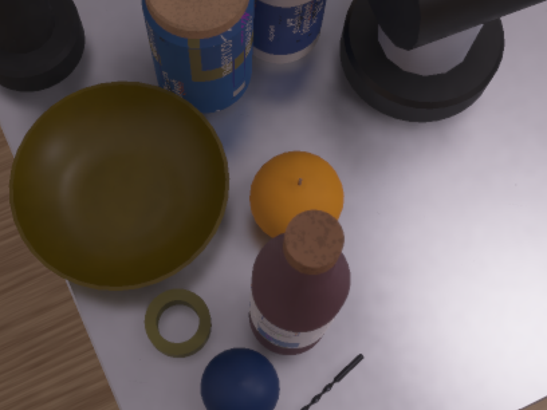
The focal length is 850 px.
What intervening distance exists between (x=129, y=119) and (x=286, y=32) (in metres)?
0.14

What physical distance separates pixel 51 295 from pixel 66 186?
63.4 centimetres

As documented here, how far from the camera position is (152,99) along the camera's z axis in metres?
0.67

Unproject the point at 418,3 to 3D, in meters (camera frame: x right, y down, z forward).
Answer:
(0.090, -0.126, 0.537)

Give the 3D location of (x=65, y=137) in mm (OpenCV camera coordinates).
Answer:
(-166, -54, 664)

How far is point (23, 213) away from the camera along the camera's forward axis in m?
0.63

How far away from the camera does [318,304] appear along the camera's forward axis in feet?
1.61

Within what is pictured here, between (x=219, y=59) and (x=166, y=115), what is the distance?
0.282 feet

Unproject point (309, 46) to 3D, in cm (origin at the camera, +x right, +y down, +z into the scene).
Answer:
(2.9, -13.1, 70.2)

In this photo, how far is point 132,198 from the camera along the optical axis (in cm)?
66.6

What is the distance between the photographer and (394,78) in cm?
67.2

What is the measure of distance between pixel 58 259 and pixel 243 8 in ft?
0.76

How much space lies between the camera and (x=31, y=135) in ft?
2.11

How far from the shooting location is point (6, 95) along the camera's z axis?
692mm

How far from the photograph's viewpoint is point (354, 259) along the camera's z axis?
0.66 meters

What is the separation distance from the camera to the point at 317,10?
2.130 feet
